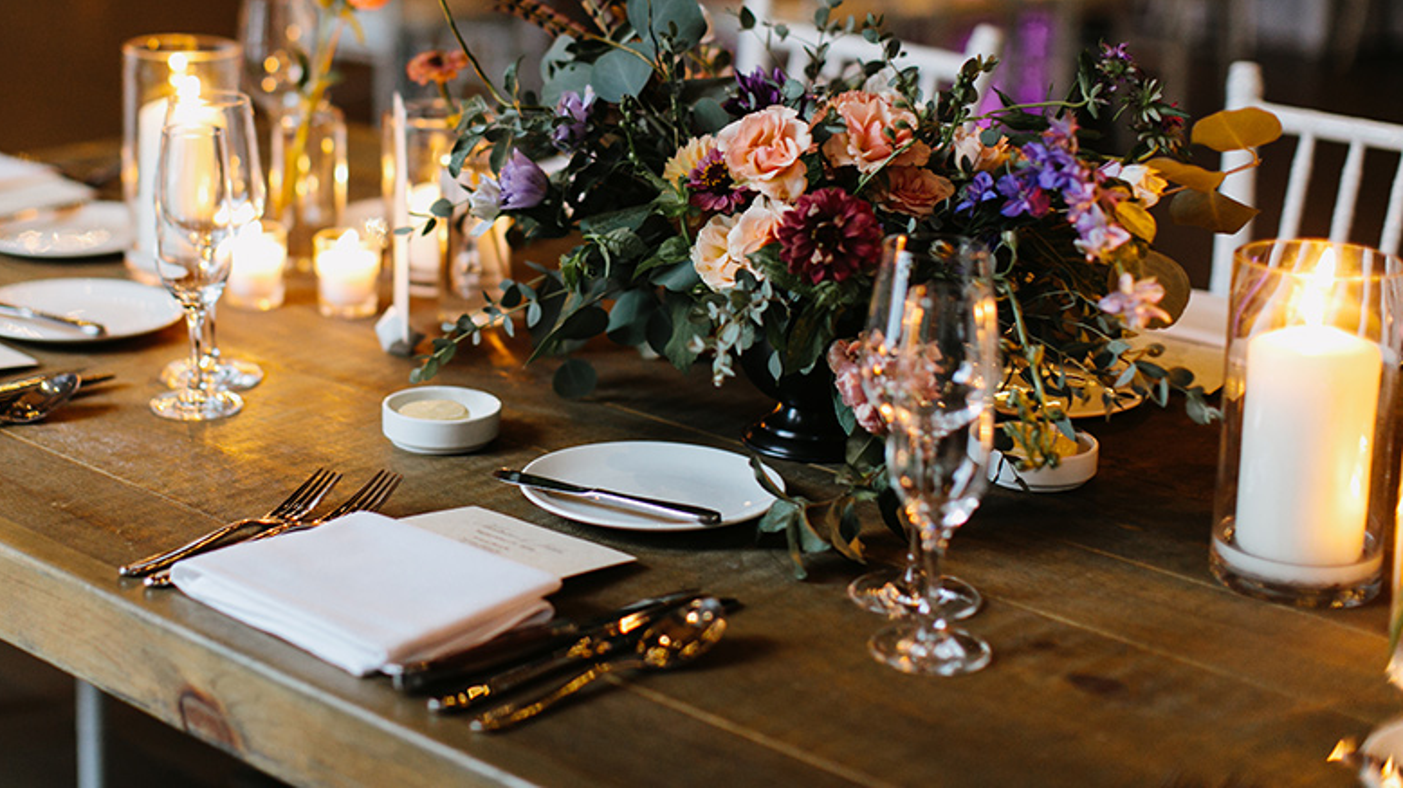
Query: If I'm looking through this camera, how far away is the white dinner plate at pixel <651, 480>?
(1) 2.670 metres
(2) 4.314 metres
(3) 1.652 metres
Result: 3
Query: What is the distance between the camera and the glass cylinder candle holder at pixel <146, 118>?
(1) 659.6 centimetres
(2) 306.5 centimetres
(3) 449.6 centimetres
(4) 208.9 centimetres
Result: 4
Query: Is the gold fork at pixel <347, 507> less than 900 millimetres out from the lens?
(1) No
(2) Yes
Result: 1
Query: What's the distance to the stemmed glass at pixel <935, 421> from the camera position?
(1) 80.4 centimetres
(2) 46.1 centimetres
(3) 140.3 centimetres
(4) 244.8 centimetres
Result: 3
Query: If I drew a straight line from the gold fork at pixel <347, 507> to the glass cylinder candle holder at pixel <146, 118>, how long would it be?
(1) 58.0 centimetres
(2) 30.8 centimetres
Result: 1
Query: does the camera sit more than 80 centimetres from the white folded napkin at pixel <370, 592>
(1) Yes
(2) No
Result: 1
